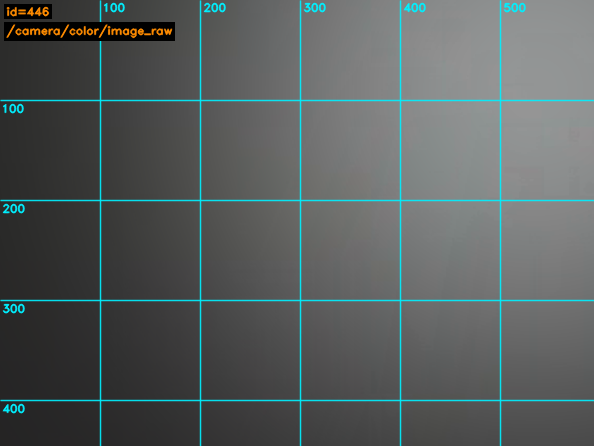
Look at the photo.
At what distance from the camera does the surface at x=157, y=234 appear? 13.6 inches
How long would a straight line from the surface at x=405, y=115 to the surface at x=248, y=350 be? 3.2 inches
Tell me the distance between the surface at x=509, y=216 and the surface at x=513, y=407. 2.2 inches
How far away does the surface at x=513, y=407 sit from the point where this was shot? 14.7 inches
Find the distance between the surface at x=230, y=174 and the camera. 13.9 inches
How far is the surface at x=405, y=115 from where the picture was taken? 14.4 inches
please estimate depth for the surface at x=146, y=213 13.6 inches
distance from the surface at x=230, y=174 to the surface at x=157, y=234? 1.1 inches
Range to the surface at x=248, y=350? 14.0 inches
